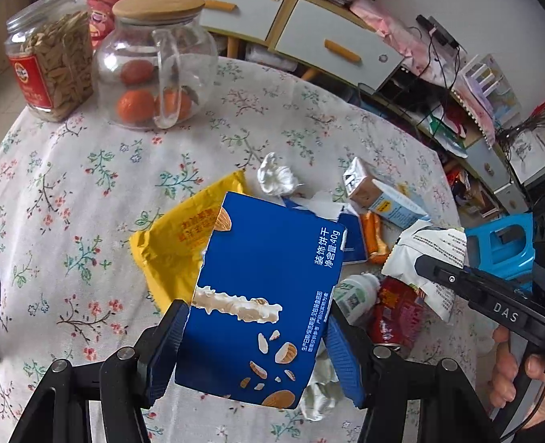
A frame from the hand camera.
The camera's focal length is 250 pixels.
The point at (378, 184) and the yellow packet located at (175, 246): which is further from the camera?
point at (378, 184)
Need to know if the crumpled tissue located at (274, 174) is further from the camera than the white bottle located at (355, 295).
yes
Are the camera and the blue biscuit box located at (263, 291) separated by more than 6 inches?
no
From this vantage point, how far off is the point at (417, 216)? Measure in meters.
0.266
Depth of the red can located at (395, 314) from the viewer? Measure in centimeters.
20.8
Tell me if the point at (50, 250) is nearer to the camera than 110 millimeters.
no
